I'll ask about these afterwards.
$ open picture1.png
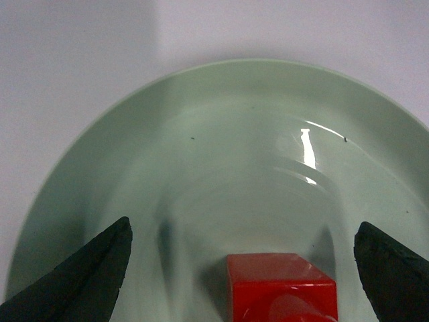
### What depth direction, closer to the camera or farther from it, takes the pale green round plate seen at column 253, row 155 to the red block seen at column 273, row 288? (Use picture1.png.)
closer

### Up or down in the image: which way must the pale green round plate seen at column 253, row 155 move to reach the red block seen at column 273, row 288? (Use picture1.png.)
down

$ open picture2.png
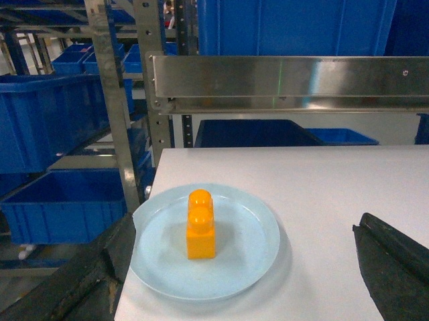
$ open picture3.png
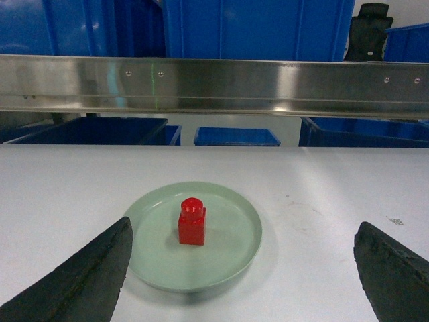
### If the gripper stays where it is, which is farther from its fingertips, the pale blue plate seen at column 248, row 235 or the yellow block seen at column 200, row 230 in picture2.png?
pale blue plate

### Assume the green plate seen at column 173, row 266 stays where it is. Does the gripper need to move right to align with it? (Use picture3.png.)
Nope

